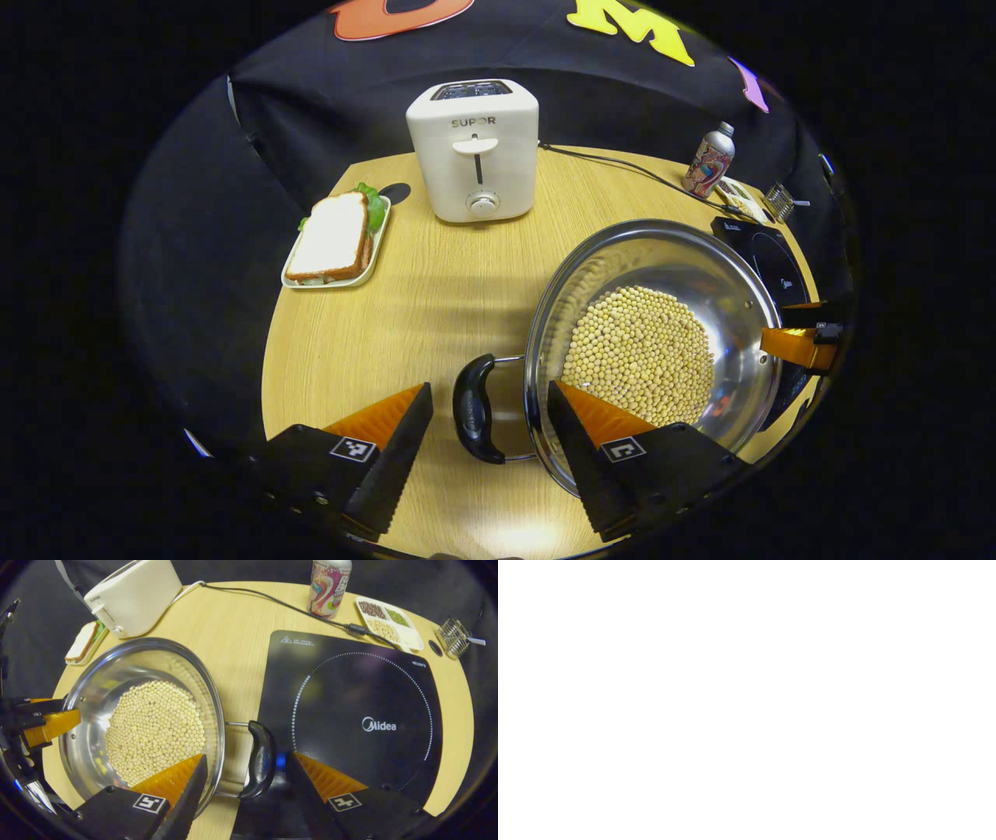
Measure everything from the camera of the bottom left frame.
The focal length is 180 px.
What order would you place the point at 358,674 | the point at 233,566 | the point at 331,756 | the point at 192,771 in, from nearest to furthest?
the point at 192,771 → the point at 331,756 → the point at 358,674 → the point at 233,566

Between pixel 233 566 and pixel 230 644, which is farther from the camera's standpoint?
pixel 233 566

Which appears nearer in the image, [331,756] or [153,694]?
[331,756]

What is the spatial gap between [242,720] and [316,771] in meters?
0.141

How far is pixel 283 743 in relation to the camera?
177mm

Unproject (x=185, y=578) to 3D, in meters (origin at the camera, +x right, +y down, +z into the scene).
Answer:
(-0.214, -0.455, 0.438)

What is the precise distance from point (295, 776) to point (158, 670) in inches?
9.20

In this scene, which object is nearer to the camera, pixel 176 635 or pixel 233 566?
pixel 176 635

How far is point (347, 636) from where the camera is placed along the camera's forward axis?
0.281 metres

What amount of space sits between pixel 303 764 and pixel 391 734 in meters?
0.127

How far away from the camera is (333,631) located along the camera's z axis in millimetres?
289

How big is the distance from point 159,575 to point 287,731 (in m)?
0.433

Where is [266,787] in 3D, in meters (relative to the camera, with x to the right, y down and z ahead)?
(0.016, 0.089, 0.141)

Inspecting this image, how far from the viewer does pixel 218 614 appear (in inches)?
13.11

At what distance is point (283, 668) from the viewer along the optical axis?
211 millimetres

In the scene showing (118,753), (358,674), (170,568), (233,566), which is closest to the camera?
(358,674)

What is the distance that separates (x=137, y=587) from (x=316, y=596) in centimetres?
33.9

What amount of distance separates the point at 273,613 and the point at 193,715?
0.881 ft

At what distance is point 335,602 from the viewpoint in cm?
25.4

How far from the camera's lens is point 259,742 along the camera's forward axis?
0.515 ft

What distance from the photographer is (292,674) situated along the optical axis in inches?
8.11

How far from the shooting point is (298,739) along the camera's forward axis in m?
0.177

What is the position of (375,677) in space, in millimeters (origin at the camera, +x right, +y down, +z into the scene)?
(164, -30, 187)
